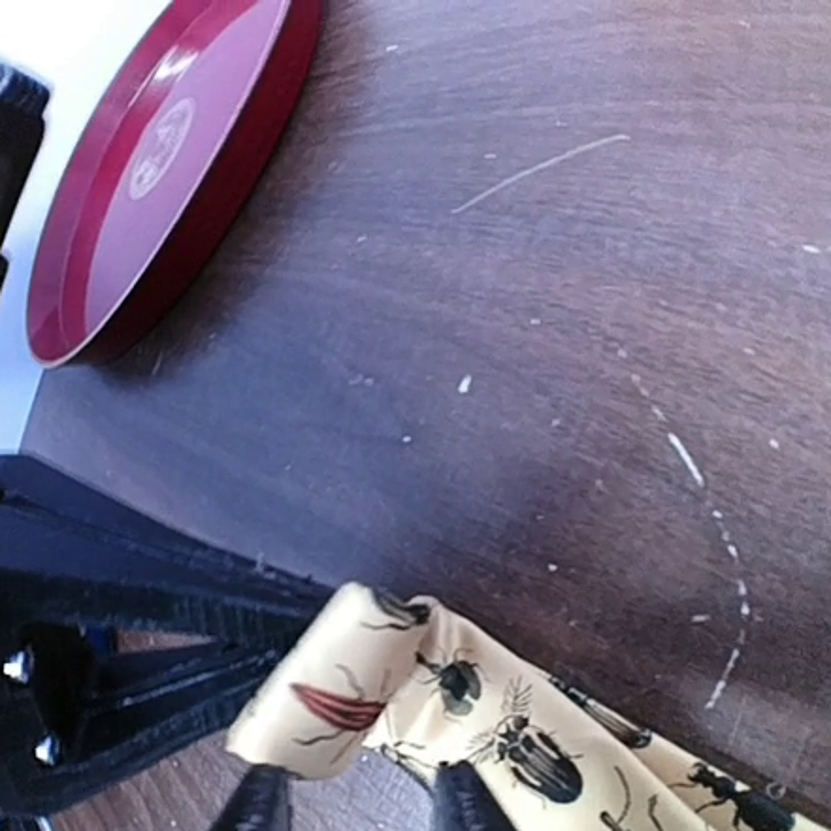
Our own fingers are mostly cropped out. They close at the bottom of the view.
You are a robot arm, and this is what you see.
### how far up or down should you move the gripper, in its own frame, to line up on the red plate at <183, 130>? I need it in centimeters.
It's 13 centimeters up.

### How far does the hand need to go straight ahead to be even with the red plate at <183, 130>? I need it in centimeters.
33 centimeters forward.

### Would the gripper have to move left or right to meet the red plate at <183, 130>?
Should be left.

